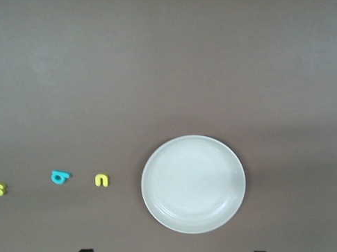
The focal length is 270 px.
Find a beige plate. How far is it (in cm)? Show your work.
Location: (193, 185)
Endpoints: (141, 184), (245, 184)
Span in pixels = 245 - 141 = 104 px
Actual span ~ 19.8 cm
Depth = focal length * actual span / span in pixels = 270 * 19.8 / 104 = 51.4 cm
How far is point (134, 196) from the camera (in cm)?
53.8
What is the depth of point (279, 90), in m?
0.496
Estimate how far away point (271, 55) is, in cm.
47.9
